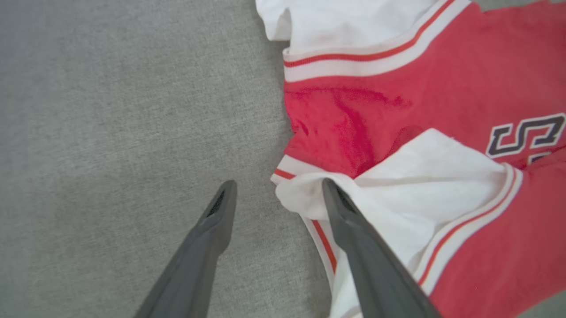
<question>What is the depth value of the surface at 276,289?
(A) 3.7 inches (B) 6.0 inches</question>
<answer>B</answer>
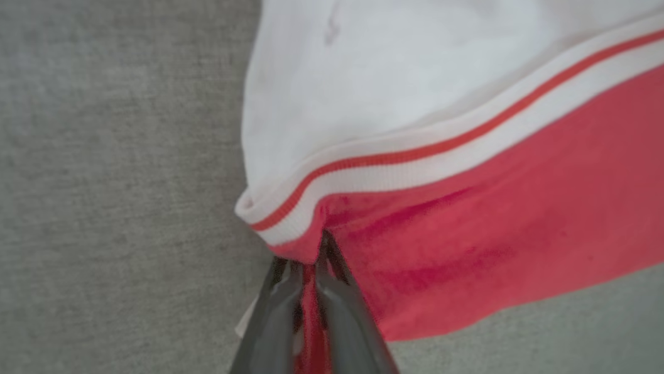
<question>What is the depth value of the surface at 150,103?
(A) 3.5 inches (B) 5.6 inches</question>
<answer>A</answer>
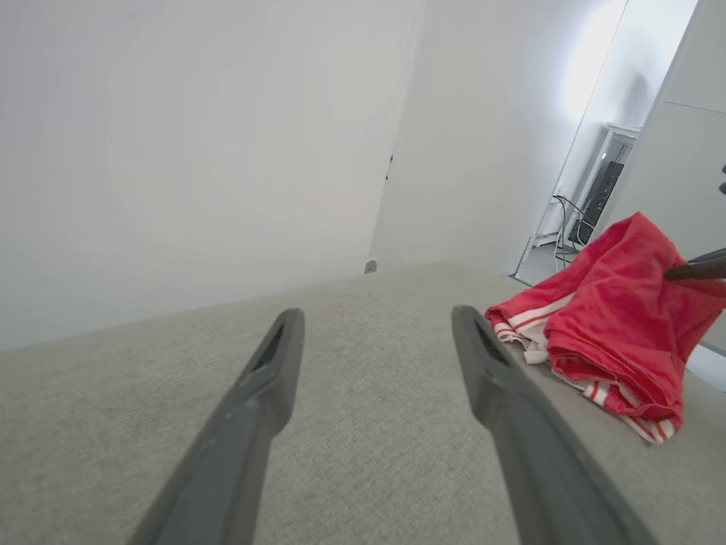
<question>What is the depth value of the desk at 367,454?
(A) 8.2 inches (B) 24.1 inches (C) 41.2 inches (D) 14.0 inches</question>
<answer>A</answer>
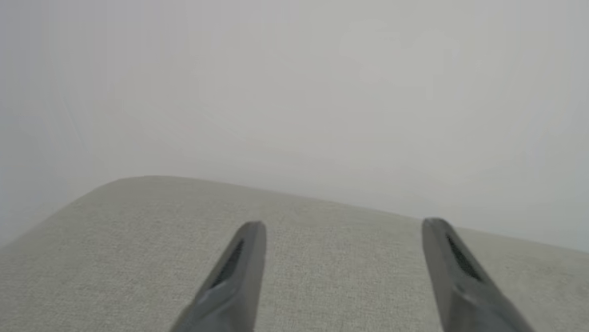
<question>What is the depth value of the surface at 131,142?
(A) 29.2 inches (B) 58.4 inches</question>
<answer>A</answer>
